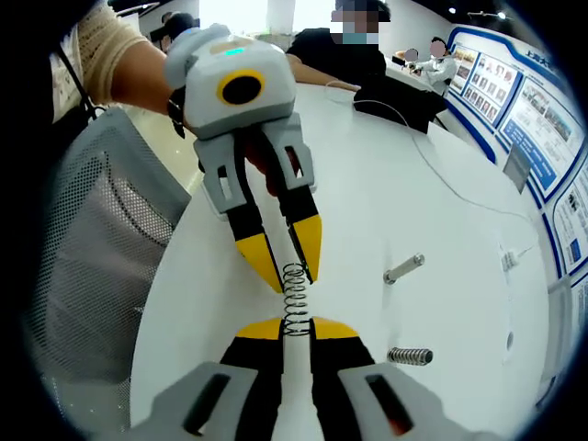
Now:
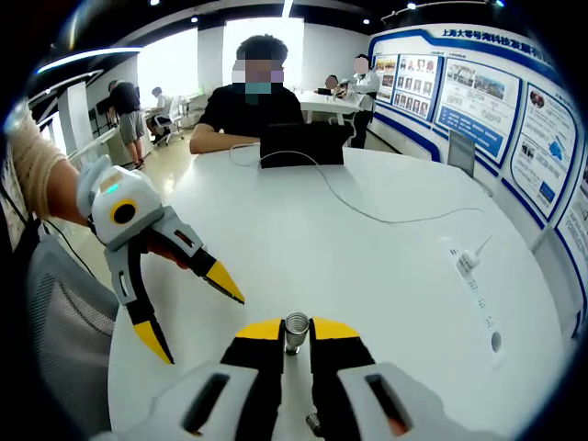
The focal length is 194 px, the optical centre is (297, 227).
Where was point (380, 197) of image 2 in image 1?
[456, 175]
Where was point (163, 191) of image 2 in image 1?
hidden
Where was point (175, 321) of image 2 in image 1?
[272, 229]
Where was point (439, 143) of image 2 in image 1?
[498, 152]
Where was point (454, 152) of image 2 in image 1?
[510, 166]
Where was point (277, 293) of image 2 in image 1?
[381, 223]
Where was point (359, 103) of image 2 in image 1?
[432, 84]
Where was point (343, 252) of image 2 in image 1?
[431, 207]
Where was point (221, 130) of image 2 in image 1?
[309, 67]
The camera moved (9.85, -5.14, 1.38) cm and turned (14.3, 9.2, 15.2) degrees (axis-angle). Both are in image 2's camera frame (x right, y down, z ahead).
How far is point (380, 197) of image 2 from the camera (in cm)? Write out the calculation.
Match in image 1: (456, 175)
Lens distortion: too large to triangulate
Estimated depth ≈ 40.6 cm
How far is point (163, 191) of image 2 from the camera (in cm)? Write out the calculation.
Match in image 1: hidden, so can't triangulate
Estimated depth ≈ 174.5 cm
